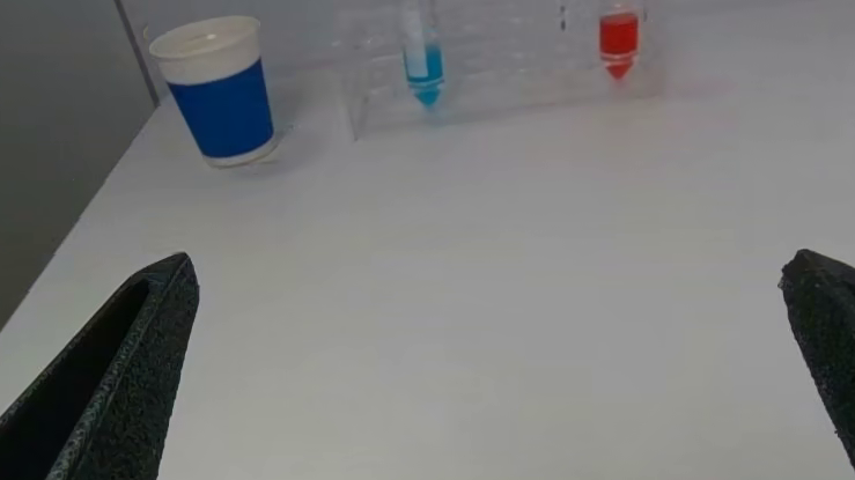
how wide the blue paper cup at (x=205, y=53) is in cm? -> About 6.5 centimeters.
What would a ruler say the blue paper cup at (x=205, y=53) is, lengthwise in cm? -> About 11.3 centimeters.
